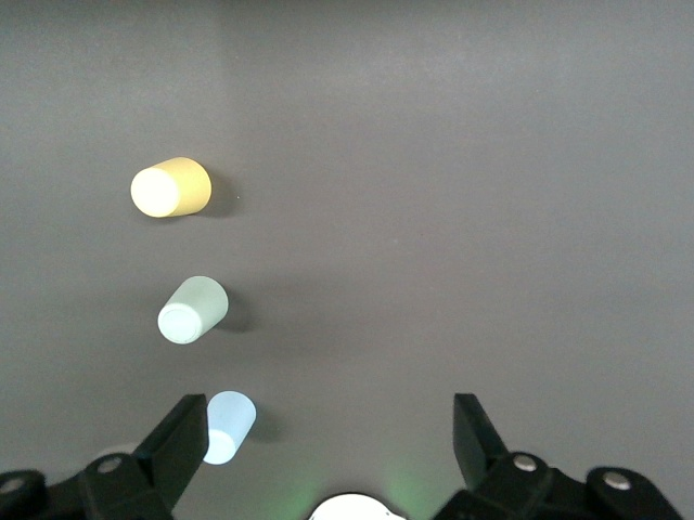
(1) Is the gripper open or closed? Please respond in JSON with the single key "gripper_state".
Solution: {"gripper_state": "open"}
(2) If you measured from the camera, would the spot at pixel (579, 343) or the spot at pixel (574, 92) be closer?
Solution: spot at pixel (574, 92)
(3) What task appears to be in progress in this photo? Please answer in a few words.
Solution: Possibly picking up or arranging cups.
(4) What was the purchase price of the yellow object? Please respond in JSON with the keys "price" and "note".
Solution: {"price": null, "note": "The price cannot be determined from the photo."}
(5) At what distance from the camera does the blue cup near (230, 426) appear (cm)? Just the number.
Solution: 58.4
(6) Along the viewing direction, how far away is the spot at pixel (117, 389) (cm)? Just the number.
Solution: 64.8
